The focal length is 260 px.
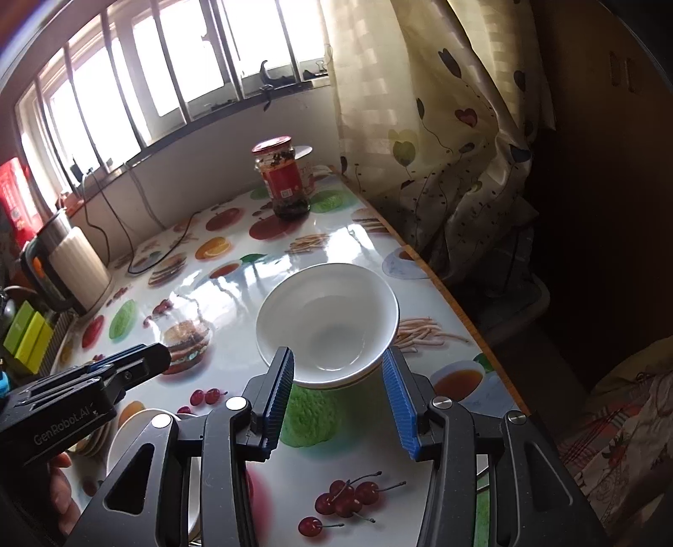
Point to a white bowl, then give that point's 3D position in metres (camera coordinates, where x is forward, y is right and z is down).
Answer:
(327, 319), at (0.231, -0.007, 0.031)

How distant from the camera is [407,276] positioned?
0.911 feet

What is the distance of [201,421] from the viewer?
70mm

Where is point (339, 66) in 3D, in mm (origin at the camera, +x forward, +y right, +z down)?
(381, 6, -439)

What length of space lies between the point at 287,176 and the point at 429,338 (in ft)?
1.022

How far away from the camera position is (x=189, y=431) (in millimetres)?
64

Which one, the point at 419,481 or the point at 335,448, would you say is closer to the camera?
the point at 419,481

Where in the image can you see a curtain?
[421, 126]

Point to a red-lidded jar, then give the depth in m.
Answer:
[285,176], 0.373 m

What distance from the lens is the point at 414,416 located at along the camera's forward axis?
0.071 meters

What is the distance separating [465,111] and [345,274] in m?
0.481

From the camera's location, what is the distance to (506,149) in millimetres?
353

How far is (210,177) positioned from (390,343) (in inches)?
23.73

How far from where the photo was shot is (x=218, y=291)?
33.3 cm

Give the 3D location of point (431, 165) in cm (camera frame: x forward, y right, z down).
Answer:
(43.1, 18.1, -22.9)

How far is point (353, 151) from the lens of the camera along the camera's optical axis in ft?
1.639

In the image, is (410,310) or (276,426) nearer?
(276,426)

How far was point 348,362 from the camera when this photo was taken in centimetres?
22.1

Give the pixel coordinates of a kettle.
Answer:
(67, 268)

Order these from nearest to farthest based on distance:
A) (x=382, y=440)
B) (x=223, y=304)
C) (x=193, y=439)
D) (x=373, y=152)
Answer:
1. (x=193, y=439)
2. (x=382, y=440)
3. (x=223, y=304)
4. (x=373, y=152)

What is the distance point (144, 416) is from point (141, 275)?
1.337ft
